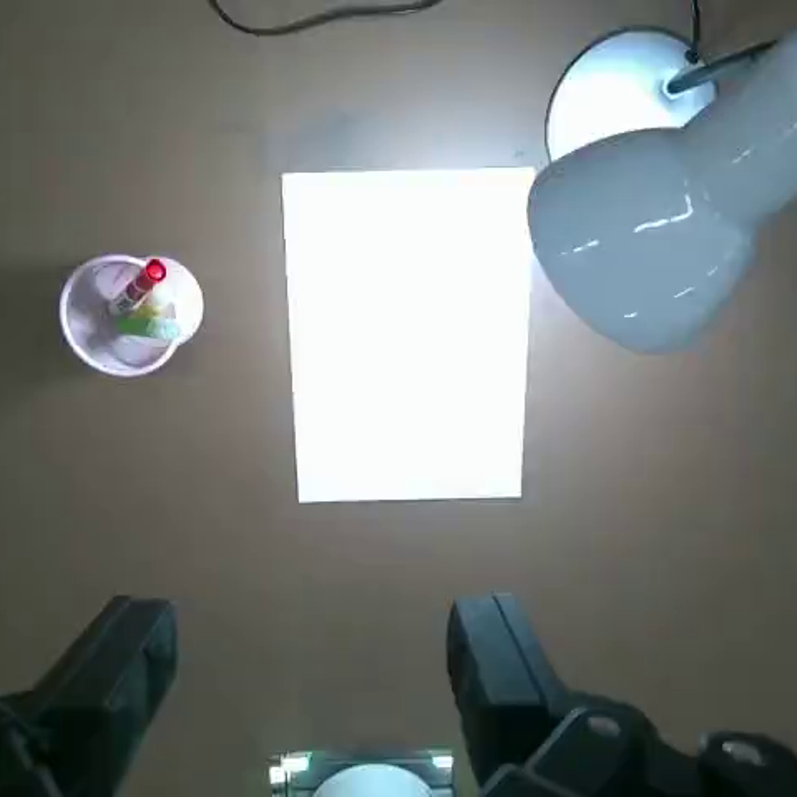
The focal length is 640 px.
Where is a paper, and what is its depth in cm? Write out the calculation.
Location: (407, 332)
Endpoints: (408, 171), (413, 498)
Size in pixels = √((413 - 408)² + (498 - 171)²) = 327 px
True size ≈ 29.6 cm
Distance from the camera = focal length × true size / size in pixels = 640 × 29.6 / 327 = 57.9 cm
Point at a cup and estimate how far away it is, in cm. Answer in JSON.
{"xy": [132, 314], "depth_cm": 48.1}
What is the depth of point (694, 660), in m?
0.669
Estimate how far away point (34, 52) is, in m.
0.512
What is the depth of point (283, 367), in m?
0.581
